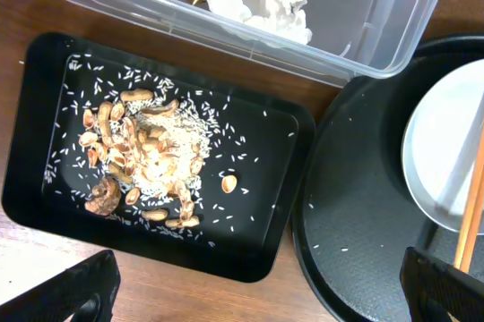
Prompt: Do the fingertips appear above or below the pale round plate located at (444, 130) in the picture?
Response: Below

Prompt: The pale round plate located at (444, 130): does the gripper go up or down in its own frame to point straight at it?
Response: Down

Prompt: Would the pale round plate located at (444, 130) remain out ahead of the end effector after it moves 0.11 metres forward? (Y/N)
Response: Y

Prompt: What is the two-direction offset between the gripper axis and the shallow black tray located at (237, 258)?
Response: Left 2.9 centimetres, then down 17.3 centimetres

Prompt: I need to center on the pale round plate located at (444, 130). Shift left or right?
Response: Right

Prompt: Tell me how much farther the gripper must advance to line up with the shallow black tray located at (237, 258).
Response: 17.8 centimetres

